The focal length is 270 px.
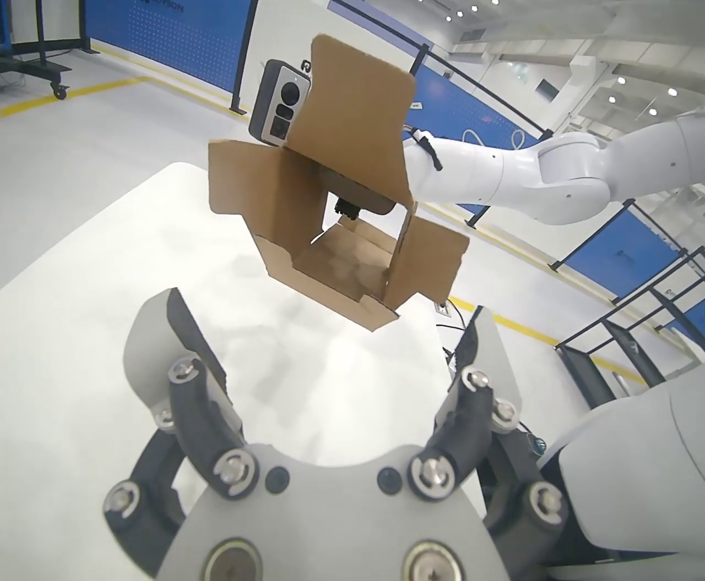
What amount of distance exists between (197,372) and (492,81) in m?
5.931

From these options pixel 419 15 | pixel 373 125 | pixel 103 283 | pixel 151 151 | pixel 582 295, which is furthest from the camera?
pixel 419 15

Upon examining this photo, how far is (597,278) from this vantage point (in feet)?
11.219

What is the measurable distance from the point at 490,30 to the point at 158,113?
5622 mm

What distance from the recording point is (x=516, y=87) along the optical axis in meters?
4.014

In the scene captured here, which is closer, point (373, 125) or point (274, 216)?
point (373, 125)

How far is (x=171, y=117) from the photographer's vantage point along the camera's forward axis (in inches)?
77.27

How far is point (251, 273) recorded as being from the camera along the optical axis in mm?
409

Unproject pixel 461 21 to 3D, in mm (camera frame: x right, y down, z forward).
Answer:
(2211, -4853, 4264)

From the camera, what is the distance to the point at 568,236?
129.03 inches

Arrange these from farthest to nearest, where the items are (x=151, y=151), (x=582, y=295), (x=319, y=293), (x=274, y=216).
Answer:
(x=582, y=295) > (x=151, y=151) > (x=319, y=293) > (x=274, y=216)

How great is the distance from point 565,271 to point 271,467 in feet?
15.264

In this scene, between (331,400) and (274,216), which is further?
(331,400)

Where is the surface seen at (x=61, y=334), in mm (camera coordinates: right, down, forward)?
(-270, 39, 241)

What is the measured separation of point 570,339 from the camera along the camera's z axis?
202.3cm

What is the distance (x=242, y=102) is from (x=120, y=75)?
1066 mm

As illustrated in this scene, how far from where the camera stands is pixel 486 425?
67mm

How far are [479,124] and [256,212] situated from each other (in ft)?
10.722

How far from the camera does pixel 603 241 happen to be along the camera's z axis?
10.076 feet

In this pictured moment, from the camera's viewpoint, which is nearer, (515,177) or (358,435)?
(358,435)

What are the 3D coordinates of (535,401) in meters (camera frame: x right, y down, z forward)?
(1.186, 0.632, 1.515)

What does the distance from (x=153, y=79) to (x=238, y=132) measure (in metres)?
1.089

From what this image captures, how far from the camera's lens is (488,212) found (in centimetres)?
328.1
